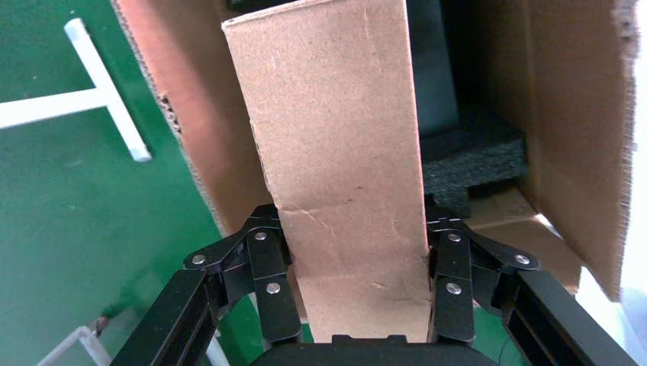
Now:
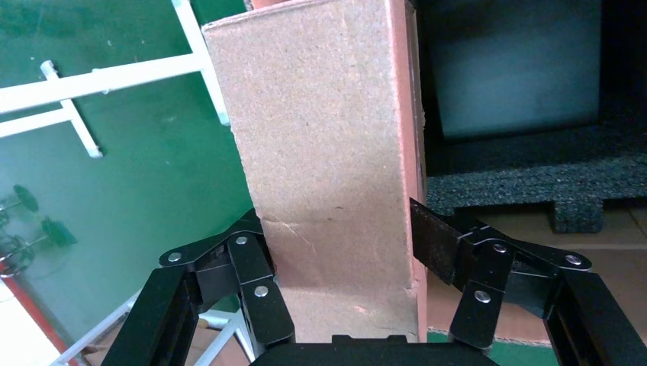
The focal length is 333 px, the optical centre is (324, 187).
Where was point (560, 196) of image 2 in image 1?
[436, 188]
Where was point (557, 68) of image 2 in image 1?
[421, 85]
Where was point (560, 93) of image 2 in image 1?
[427, 105]
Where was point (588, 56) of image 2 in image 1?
[441, 75]
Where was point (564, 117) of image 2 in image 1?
[434, 125]
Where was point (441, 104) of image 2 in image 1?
hidden
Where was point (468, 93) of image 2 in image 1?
hidden
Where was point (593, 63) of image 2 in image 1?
[446, 80]
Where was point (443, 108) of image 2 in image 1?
hidden
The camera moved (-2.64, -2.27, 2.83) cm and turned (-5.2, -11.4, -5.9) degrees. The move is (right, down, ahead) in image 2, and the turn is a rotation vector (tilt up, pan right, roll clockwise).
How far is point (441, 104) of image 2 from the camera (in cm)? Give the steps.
Match in image 1: hidden, so can't triangulate
Estimated depth ≈ 39.5 cm
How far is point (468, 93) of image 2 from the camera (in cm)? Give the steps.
Match in image 1: hidden, so can't triangulate
Estimated depth ≈ 37.8 cm
